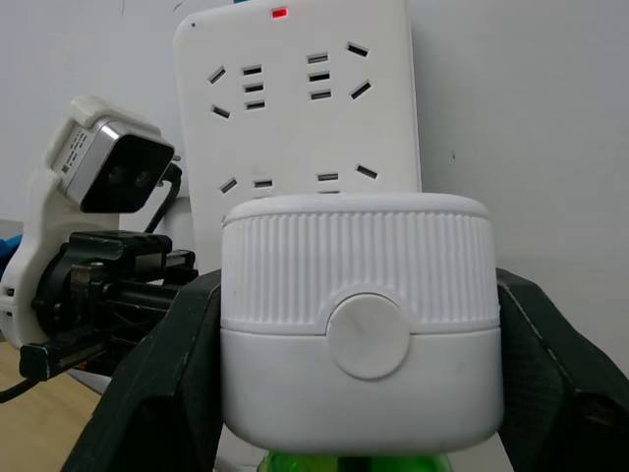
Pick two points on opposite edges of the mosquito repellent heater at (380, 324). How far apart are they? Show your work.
Real size ~ 5.2 cm
Endpoints: (222, 327), (498, 322)
Apparent size = sqrt((498 - 222)**2 + (327 - 322)**2) = 276 px
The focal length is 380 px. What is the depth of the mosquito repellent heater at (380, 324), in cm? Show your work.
Depth = focal length * real size / apparent size = 380 * 5.2 / 276 = 7.2 cm
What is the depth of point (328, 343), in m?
0.066
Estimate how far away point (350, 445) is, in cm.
6.6
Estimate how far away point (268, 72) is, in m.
0.132
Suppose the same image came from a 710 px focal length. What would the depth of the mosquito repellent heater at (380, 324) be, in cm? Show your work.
Depth = focal length * real size / apparent size = 710 * 5.2 / 276 = 13.4 cm
